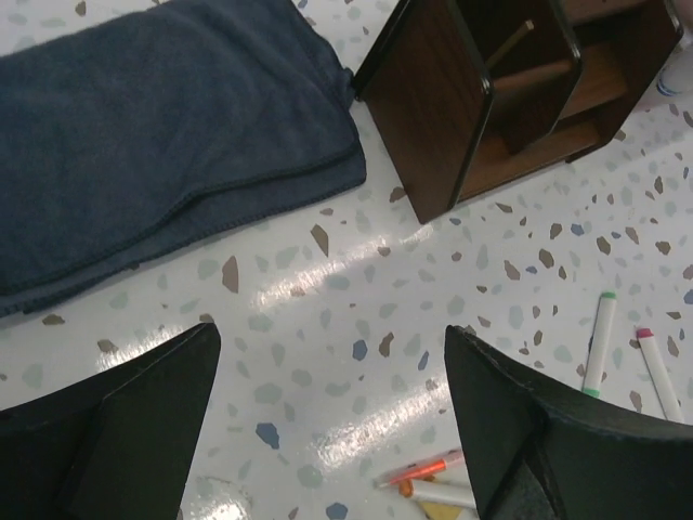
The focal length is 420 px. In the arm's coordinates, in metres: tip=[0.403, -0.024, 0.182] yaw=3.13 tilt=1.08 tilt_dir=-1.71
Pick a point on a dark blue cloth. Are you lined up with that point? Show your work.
Dark blue cloth: pixel (169, 125)
Where the gripper would land if lowered straight down: (284, 346)
Error right in the image ≈ -0.092 m
Error up in the image ≈ 0.158 m
Image right, in the arm's axes = (cos(yaw), sin(yaw)) = (cos(3.13), sin(3.13)) = (-1.000, 0.012)
Image up, in the arm's axes = (-sin(yaw), cos(yaw)) = (-0.012, -1.000)
Move = error right × image right + error up × image up = -0.092 × (-1.000, 0.012) + 0.158 × (-0.012, -1.000) = (0.090, -0.159) m
Goal = tip + move = (0.403, -0.024) + (0.090, -0.159) = (0.493, -0.183) m
Length of the move = √(0.090² + (-0.159)²) = 0.183 m
Lined up (within 0.02 m)? 0.183 ≥ 0.02, so no
